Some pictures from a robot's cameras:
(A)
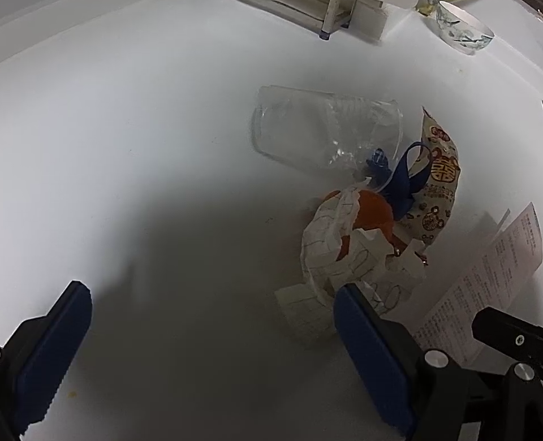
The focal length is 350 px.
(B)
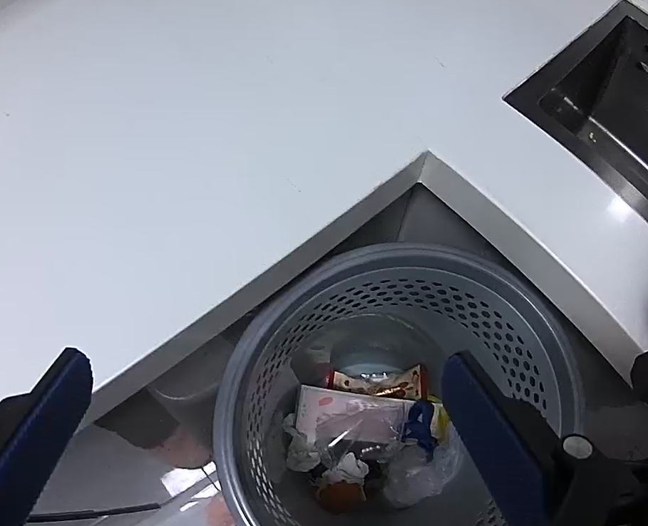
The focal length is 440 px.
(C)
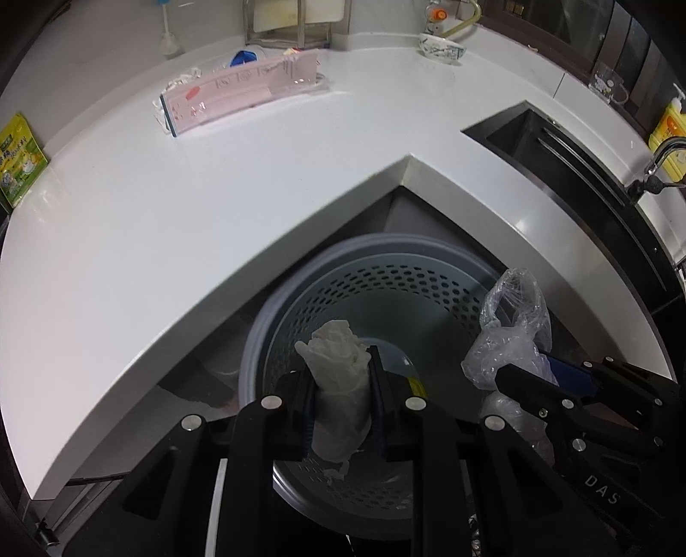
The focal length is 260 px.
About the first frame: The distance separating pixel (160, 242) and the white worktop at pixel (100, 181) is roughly 5.8 centimeters.
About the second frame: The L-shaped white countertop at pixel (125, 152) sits 27.9 centimeters from the camera.
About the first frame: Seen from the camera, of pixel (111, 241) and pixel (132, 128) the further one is pixel (132, 128).
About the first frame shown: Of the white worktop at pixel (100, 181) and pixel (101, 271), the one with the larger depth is the white worktop at pixel (100, 181).
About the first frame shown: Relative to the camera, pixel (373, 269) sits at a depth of 15.2 centimeters.
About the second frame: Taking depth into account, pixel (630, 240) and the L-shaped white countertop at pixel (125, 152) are 36.6 centimeters apart.
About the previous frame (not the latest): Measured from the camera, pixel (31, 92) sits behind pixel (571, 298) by 6.0 centimeters.
